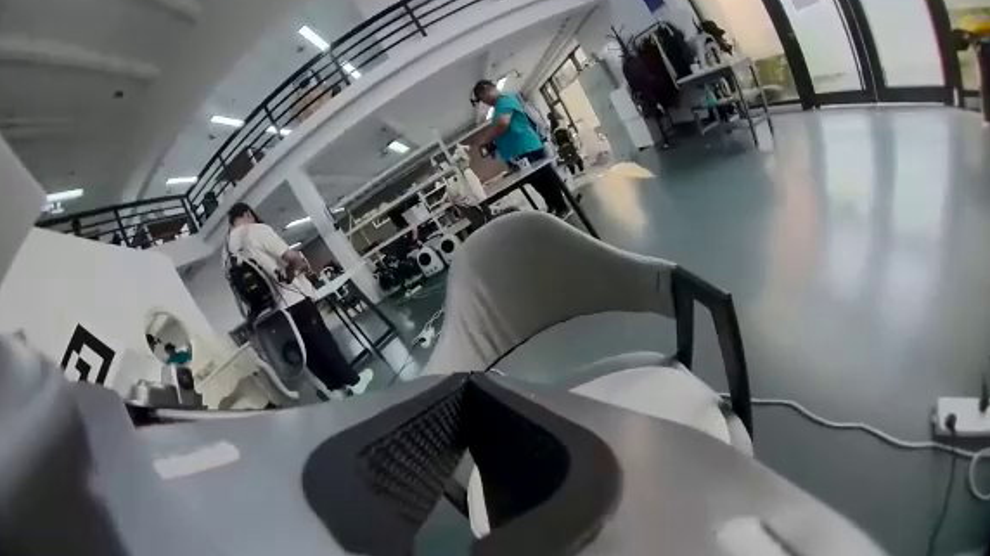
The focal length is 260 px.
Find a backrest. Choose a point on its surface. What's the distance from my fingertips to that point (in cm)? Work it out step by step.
Where the fingertips would meet: pixel (461, 367), depth ≈ 10.7 cm
Backrest: pixel (527, 274), depth ≈ 55.1 cm
Forward = object depth − fingertip depth = 55.1 − 10.7 = 44.4 cm
Right of the fingertips ≈ 11.2 cm
Down from the fingertips ≈ 1.1 cm
Total distance = √(forward² + right² + down²) = √(44.4² + 11.2² + 1.1²) = 45.8 cm
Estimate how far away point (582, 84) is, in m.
4.031
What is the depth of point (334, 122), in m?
3.108
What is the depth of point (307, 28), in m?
2.842
